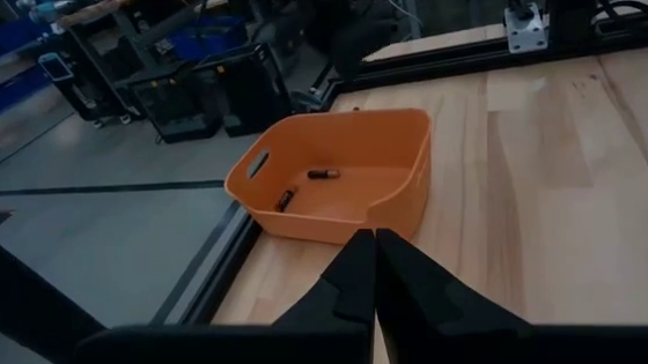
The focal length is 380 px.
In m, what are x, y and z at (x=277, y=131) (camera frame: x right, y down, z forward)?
(-0.058, -0.063, 0.468)

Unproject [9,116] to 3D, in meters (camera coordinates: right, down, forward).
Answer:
(-3.833, -0.807, 4.662)

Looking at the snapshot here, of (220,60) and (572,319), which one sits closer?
(572,319)

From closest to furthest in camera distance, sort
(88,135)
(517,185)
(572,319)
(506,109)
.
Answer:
(572,319)
(517,185)
(506,109)
(88,135)

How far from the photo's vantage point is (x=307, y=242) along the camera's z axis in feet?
1.329

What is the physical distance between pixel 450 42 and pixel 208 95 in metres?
2.342

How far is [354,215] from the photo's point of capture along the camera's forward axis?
408 mm

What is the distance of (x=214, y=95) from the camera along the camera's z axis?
8.830 feet

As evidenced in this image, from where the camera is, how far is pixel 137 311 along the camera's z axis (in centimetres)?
165.9

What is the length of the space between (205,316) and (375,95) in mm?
423

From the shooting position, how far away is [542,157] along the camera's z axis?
38.3cm

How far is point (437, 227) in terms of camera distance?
1.183ft

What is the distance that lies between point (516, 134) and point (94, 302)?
79.06 inches

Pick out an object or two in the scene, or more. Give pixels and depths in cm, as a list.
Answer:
- orange bin [334,188]: 45.7 cm

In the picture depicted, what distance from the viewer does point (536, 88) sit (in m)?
0.479

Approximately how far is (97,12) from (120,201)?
1.707 metres

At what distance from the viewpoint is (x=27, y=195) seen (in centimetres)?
314.1

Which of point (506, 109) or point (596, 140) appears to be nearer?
point (596, 140)
